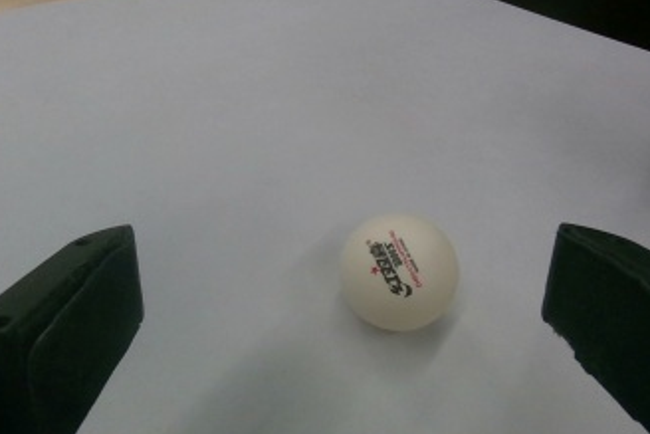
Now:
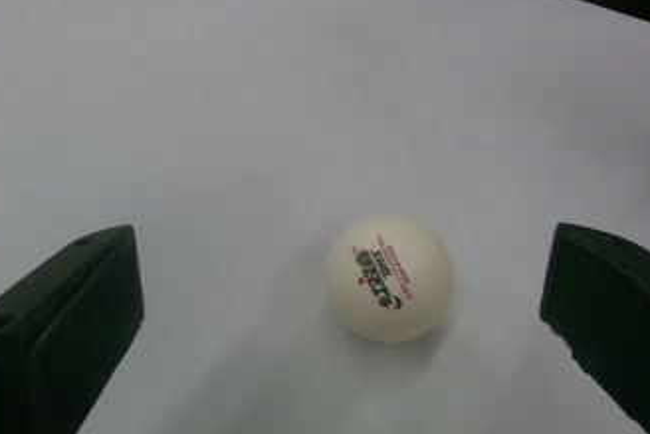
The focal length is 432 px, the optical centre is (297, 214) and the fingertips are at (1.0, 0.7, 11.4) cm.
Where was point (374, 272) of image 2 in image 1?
[387, 262]
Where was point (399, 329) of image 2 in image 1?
[408, 317]
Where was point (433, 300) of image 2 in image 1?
[440, 289]
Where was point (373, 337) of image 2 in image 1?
[383, 326]
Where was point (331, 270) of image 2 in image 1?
[345, 264]
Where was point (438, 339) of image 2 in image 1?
[444, 332]
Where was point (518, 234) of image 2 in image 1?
[519, 238]
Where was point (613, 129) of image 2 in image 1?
[609, 144]
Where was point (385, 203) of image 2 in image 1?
[393, 208]
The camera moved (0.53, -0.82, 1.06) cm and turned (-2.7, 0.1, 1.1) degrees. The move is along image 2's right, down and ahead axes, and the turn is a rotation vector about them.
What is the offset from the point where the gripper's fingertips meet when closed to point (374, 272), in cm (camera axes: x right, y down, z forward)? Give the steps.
Same point in image 1: (387, 262)
Lens distortion: small
With the camera's turn undone = (387, 262) rotated by (2.7, -0.1, -1.1) degrees = (387, 240)
Disparity in y = 240 - 272 = -32 px
Pixels from centre = 240 - 214 = 26 px
Depth = (focal length × move down - pixels from centre × move ahead) / disparity = (432 × (-0.82) - 26 × 1.06) / (-32) = (-354.24 - 27.56) / (-32) = -381.8 / (-32) = 11.9 cm
Right of the camera = (x - centre x) × depth / focal length = (374 - 297) × 11.9 / 432 = 2.1 cm
Down from the camera = (y - centre y) × depth / focal length = (272 - 214) × 11.9 / 432 = 1.6 cm
Offset = (right, down, depth) - fingertips = (2.1, 1.6, 11.9) - (1.0, 0.7, 11.4) = (1.1, 0.9, 0.5) cm
Between the fingers? yes
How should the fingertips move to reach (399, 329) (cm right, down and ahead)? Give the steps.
Same point in image 1: (408, 317)
Lens distortion: small
With the camera's turn undone = (408, 317) rotated by (2.7, -0.1, -1.1) degrees = (408, 294)
Disparity in y = 294 - 329 = -35 px
Pixels from centre = 294 - 214 = 80 px
Depth = (focal length × move down - pixels from centre × move ahead) / disparity = (432 × (-0.82) - 80 × 1.06) / (-35) = (-354.24 - 84.8) / (-35) = -439.04 / (-35) = 12.5 cm
Right of the camera = (x - centre x) × depth / focal length = (399 - 297) × 12.5 / 432 = 3.0 cm
Down from the camera = (y - centre y) × depth / focal length = (329 - 214) × 12.5 / 432 = 3.3 cm
Offset = (right, down, depth) - fingertips = (3.0, 3.3, 12.5) - (1.0, 0.7, 11.4) = (2.0, 2.6, 1.1) cm
Between the fingers? no
